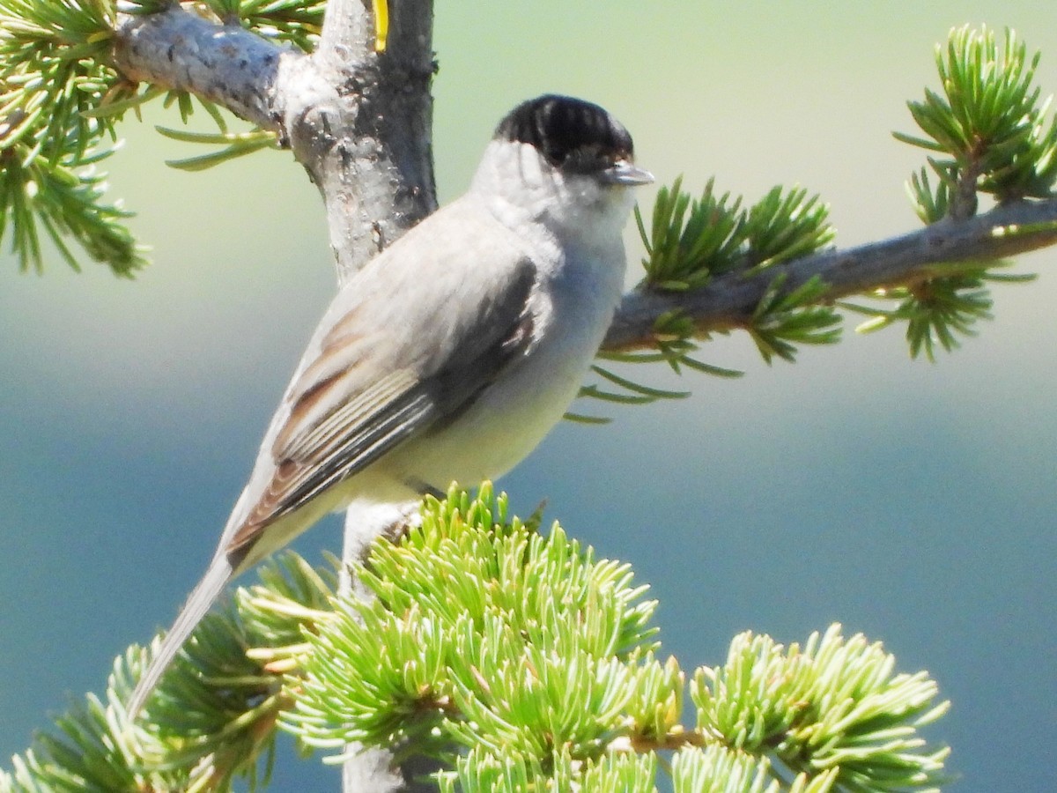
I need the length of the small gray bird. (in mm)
About 130 millimeters.
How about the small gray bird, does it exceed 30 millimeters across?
Yes.
